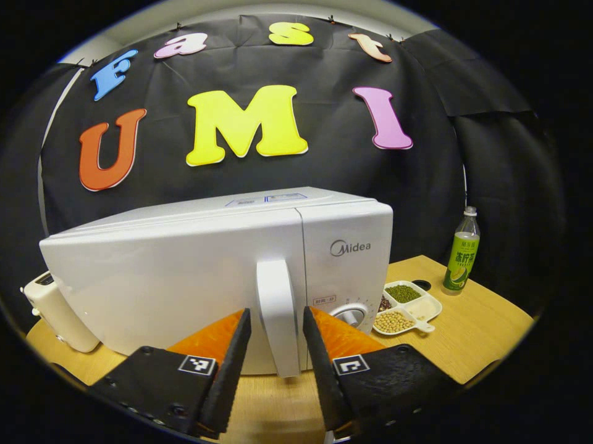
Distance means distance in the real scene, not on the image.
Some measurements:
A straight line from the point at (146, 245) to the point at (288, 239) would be 10.2 cm long.
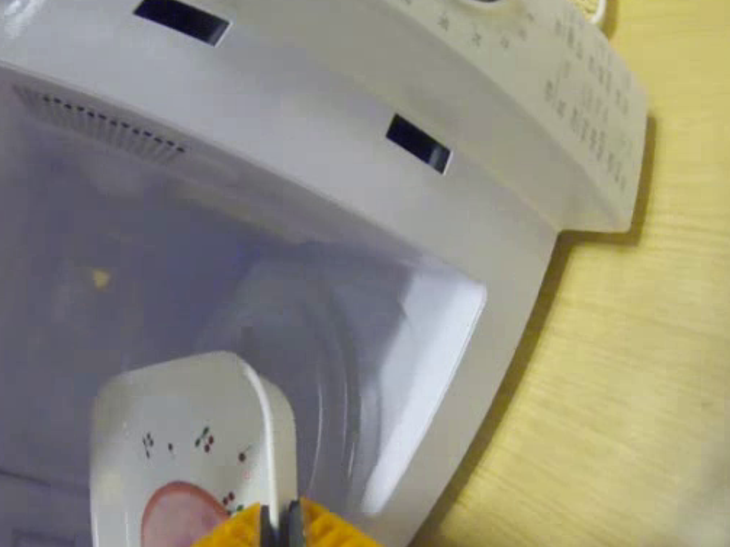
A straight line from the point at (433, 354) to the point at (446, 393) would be 1.9 cm long.
